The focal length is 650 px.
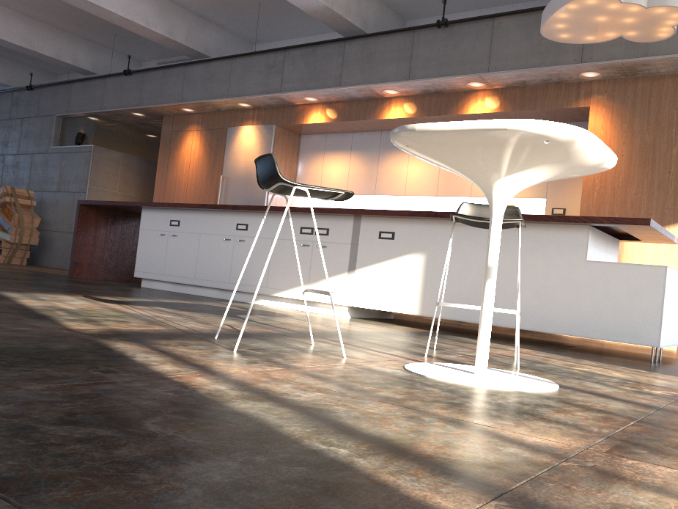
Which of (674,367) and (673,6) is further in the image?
(673,6)

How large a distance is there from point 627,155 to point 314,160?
461cm

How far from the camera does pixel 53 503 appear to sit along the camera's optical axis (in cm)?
86

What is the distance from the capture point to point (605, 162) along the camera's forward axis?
2514 millimetres

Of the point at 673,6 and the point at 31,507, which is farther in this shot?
the point at 673,6

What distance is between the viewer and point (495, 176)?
2530 mm

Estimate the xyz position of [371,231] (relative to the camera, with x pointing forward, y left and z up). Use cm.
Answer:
(570, -28, 20)

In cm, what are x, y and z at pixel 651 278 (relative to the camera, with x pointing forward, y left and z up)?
(428, -212, -16)

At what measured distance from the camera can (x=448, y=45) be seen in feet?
23.9

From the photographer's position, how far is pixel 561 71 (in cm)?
660

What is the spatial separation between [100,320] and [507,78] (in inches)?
209

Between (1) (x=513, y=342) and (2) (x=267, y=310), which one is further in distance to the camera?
(2) (x=267, y=310)

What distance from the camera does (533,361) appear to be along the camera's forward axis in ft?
11.4

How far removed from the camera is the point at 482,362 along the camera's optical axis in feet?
8.51

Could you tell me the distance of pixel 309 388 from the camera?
6.33ft

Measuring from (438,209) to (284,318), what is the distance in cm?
428

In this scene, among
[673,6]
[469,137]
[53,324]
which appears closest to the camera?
[469,137]

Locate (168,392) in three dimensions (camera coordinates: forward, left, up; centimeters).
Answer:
(167, 43, -35)

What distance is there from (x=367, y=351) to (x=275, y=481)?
210 centimetres

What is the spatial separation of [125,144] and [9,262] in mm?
2808

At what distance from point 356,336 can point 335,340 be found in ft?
1.46

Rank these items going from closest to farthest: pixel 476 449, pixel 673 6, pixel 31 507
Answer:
pixel 31 507 < pixel 476 449 < pixel 673 6

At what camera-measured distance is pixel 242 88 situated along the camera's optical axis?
9.21 metres
